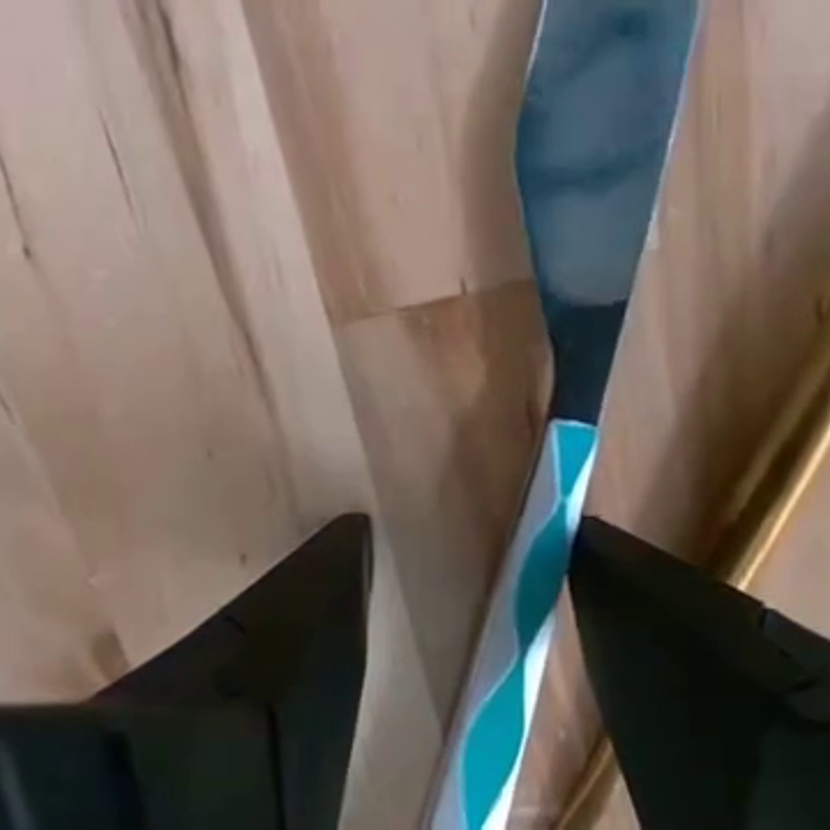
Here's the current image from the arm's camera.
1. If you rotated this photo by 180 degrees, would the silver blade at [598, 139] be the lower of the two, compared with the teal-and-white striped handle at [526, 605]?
yes
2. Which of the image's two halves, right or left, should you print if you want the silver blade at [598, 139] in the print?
right
